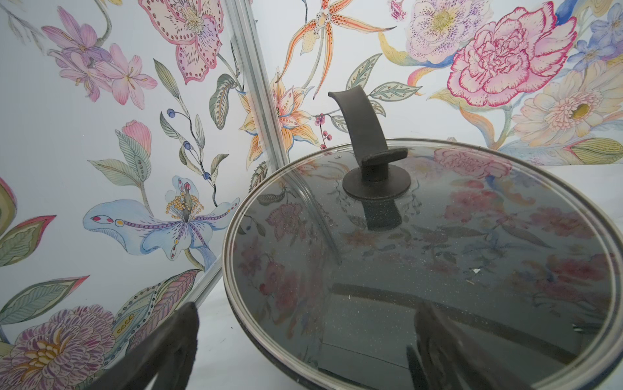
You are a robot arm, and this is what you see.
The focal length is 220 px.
**Question:** Estimate the true distance between the spot at [305, 143] and the spot at [242, 62]. (Unit: centimetres)
**Answer:** ~20.8 centimetres.

**Question:** Which is closer to the camera if you compare the spot at [87, 254] and the spot at [305, 143]?
**Answer:** The spot at [87, 254].

**Question:** Say which is nearer to the lens: the spot at [104, 51] or the spot at [193, 110].
**Answer:** The spot at [104, 51].

**Question:** For this image, determine the depth of the spot at [568, 128]. (Unit: centimetres)
**Answer:** ~36.9 centimetres.

**Question:** Estimate the camera's range to the spot at [65, 145]. (Unit: centimetres)
**Answer:** ~21.7 centimetres.

**Question:** distance from camera to the spot at [242, 62] in centimetres?
**Answer:** ~44.9 centimetres.

**Question:** what is distance between the spot at [65, 145] and the spot at [87, 254]
(Unit: centimetres)
**Answer:** ~10.9 centimetres.

